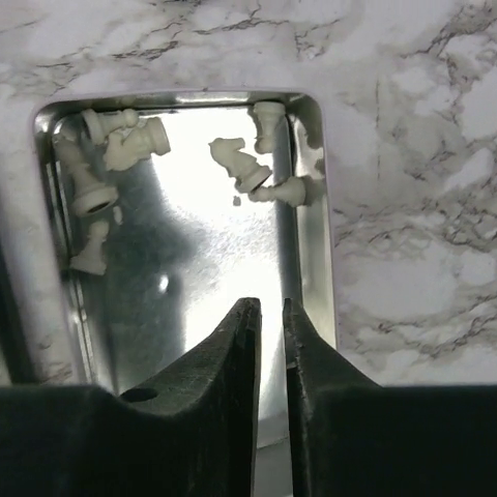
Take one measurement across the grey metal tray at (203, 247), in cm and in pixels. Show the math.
Physical size ≈ 13.4 cm
Edges: (61, 279), (330, 260)
Size in the image = √((330 − 61)² + (279 − 260)²) = 270 px
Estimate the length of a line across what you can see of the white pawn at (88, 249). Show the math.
Physical size ≈ 2.3 cm
Edges: (87, 273), (91, 224)
Size in the image = √((91 − 87)² + (273 − 224)²) = 49 px
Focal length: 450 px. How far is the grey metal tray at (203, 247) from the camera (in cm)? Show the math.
Distance = focal length × physical size ÷ size in the image = 450 × 13.4 ÷ 270 = 22.3 cm
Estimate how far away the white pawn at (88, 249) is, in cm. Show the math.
Distance = focal length × physical size ÷ size in the image = 450 × 2.3 ÷ 49 = 21.1 cm
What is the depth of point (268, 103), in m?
0.217
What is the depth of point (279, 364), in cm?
25.6
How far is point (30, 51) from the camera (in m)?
0.196
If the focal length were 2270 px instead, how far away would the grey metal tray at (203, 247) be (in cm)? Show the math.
Distance = focal length × physical size ÷ size in the image = 2270 × 13.4 ÷ 270 = 112.7 cm
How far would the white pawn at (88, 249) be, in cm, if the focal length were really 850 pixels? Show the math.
Distance = focal length × physical size ÷ size in the image = 850 × 2.3 ÷ 49 = 39.9 cm
